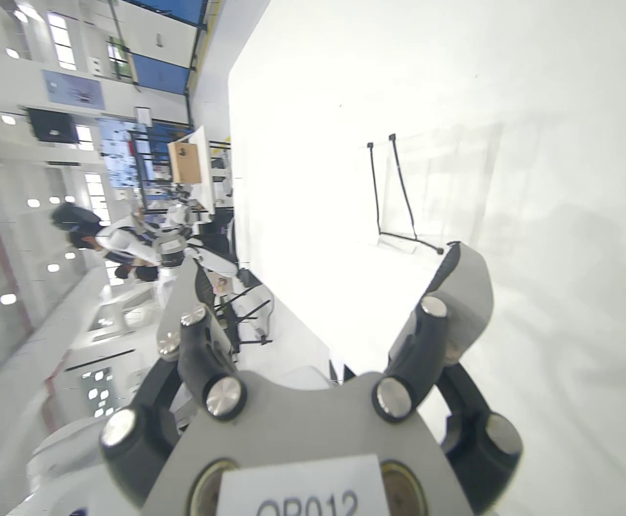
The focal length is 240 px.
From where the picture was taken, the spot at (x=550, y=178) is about 14 cm away.
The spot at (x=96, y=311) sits 452 cm from the camera.
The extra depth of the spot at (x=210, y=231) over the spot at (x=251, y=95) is 190 cm.
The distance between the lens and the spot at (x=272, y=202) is 49 cm.
